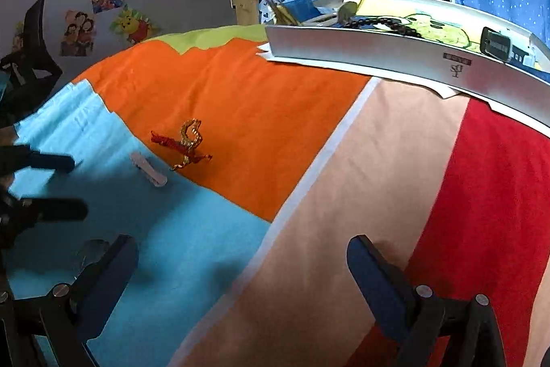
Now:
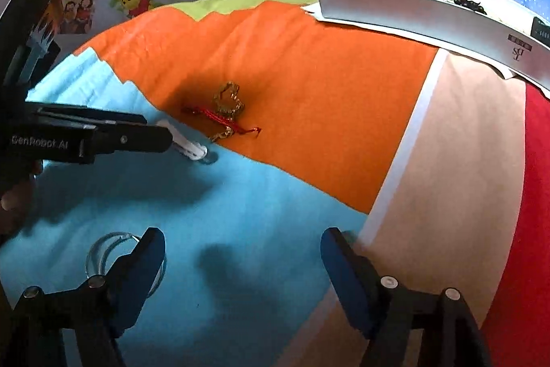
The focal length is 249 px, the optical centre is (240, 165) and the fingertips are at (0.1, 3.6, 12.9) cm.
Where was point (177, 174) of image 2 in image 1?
[144, 200]
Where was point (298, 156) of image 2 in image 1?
[234, 183]
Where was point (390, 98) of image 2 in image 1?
[314, 129]
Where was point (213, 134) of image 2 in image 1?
[173, 164]
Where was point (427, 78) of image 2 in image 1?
[350, 108]
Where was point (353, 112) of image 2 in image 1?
[281, 143]
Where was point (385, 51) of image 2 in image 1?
[319, 86]
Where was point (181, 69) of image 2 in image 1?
[157, 104]
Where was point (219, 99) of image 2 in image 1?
[183, 133]
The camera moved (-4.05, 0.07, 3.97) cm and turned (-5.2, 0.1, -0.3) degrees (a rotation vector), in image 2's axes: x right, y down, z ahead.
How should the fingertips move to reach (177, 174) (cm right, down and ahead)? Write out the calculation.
Match in image 1: (144, 200)
Lens distortion: too large to triangulate
Depth by eye ≈ 16.8 cm
Right of the camera = (x - centre x) · depth / focal length = (177 - 240) · 16.8 / 249 = -4.3 cm
Down from the camera = (y - centre y) · depth / focal length = (174 - 165) · 16.8 / 249 = 0.6 cm
Offset = (right, down, depth) - fingertips = (-4.3, 0.6, 16.8) - (0.1, 3.6, 12.9) = (-4.4, -3.0, 3.9) cm
Would closing now pinch that exact spot? no
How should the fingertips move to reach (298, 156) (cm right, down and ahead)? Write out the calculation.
Match in image 1: (234, 183)
Lens distortion: small
With the camera's turn undone = (234, 183) rotated by (5.2, -0.1, 0.3) degrees = (234, 160)
Shift in x = 234 - 298 = -64 px
Pixels from centre = 234 - 240 = -6 px
Depth = (focal length · move right - pixels from centre · move ahead) / shift = (249 · (-4.05) - (-6) · 3.97) / (-64) = (-1008.45 - (-23.82)) / (-64) = -984.63 / (-64) = 15.4 cm
Right of the camera = (x - centre x) · depth / focal length = (298 - 240) · 15.4 / 249 = 3.6 cm
Down from the camera = (y - centre y) · depth / focal length = (156 - 165) · 15.4 / 249 = -0.6 cm
Offset = (right, down, depth) - fingertips = (3.6, -0.6, 15.4) - (0.1, 3.6, 12.9) = (3.5, -4.2, 2.5) cm
Would closing now pinch that exact spot? no
